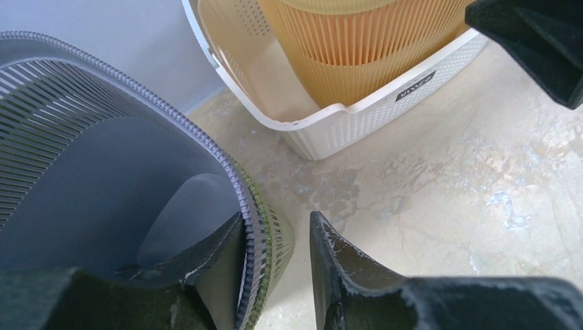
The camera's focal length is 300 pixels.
Report the distance the white basket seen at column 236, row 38 lies ahead of the fingertips along the gripper's heading. [cm] Digits only.
Answer:
38.2
Where's the white basket relative to the claw, left or right?
Answer:
left
